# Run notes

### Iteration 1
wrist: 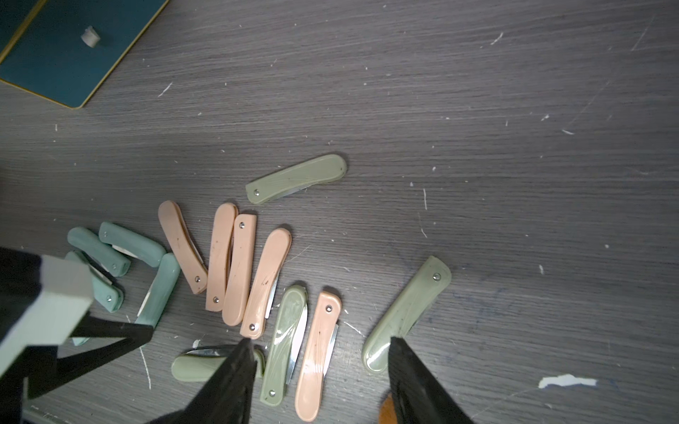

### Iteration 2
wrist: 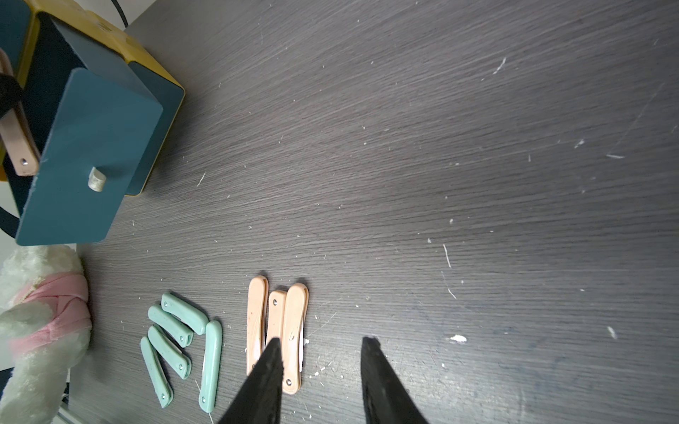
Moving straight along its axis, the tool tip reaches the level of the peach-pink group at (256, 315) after 121mm.
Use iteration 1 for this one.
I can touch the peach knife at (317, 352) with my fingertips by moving 10mm to the left, 102mm down and 69mm forward.

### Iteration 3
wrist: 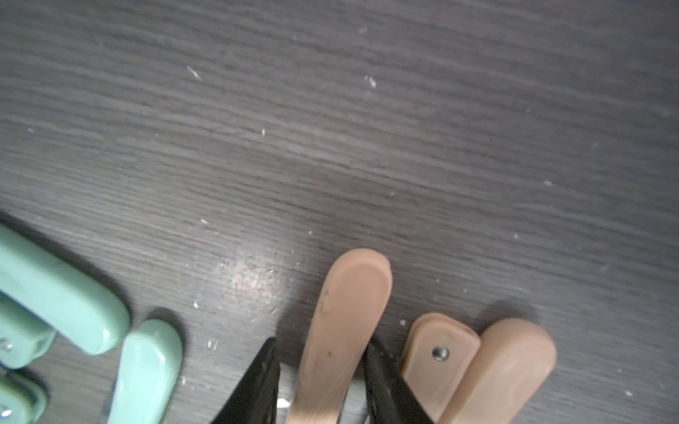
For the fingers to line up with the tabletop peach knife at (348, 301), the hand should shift 6mm to the right.
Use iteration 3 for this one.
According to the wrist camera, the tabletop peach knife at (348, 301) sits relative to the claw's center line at 30mm up.
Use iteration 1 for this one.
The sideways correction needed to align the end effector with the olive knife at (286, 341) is 39mm to the left.
